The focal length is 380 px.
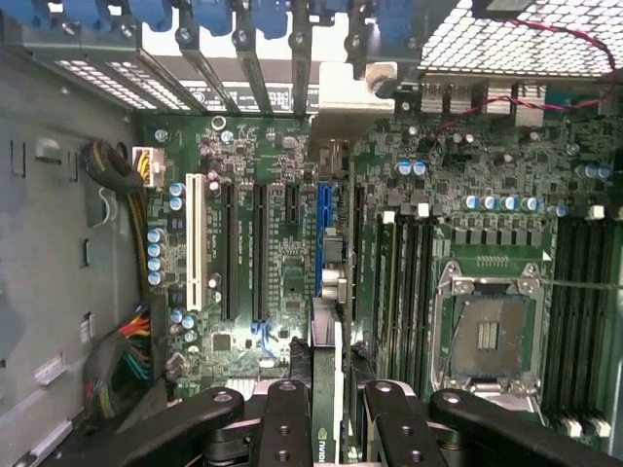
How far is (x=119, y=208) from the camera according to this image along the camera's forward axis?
0.743ft

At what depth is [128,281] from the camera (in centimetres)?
23.9

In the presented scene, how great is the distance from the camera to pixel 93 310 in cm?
20.2

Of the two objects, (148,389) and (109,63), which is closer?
(109,63)

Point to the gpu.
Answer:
(323, 437)

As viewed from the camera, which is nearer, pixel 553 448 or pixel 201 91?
pixel 553 448

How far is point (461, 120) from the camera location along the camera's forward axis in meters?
0.247

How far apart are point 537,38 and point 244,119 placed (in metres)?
0.163

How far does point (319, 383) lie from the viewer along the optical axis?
0.425ft

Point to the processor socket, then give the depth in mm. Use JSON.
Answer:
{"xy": [487, 331], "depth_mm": 262}

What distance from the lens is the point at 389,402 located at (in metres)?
0.099

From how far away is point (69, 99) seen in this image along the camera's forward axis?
174 millimetres

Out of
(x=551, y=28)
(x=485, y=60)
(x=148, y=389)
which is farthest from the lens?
(x=148, y=389)

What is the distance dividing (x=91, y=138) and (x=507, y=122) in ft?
0.773

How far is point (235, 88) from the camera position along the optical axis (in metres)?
0.189

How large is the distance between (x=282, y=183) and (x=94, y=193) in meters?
0.108

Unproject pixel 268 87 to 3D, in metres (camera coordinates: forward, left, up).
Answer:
(0.186, 0.021, 0.073)

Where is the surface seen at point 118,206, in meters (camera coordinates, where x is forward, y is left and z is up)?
(0.225, 0.114, 0.018)
